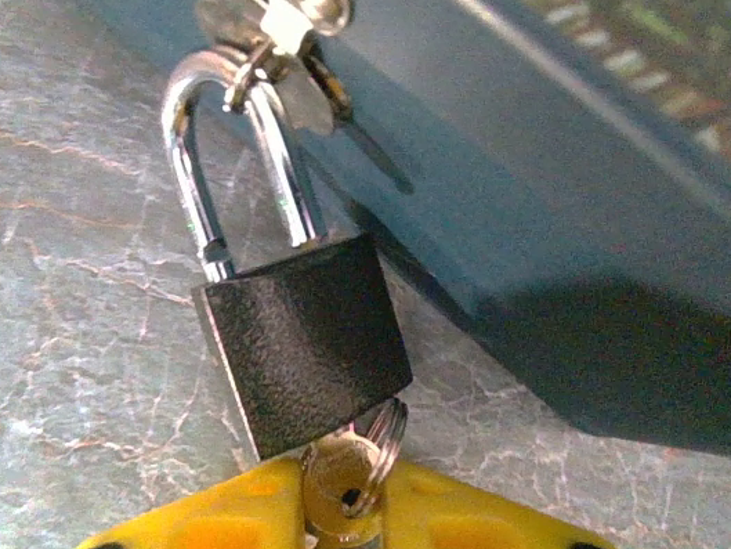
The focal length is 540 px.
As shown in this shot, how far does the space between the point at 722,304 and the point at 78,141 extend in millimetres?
109

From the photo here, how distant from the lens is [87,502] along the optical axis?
9.2 centimetres

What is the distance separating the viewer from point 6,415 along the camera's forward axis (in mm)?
93

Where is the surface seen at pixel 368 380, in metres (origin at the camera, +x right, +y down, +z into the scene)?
(0.000, 0.016, 0.079)

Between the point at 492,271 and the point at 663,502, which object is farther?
the point at 663,502

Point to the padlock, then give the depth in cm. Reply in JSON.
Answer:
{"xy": [304, 345], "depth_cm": 7.6}

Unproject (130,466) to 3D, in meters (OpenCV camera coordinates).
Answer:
(-0.042, 0.034, 0.094)

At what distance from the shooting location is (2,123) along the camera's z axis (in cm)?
10.4

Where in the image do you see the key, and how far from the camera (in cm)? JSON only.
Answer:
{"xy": [339, 481], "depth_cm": 8.5}

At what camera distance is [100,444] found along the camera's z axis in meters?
0.094

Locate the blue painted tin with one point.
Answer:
(560, 205)

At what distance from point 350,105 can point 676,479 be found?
0.096 m

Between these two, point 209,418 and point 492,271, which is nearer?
point 492,271

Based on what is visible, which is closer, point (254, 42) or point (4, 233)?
point (254, 42)

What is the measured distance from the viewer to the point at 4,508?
90 mm

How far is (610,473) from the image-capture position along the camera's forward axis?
0.105 meters

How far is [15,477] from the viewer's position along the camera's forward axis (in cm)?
9.1

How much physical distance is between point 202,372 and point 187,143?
0.042 metres

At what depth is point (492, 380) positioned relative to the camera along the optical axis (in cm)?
10.6

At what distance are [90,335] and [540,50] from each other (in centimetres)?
9.0
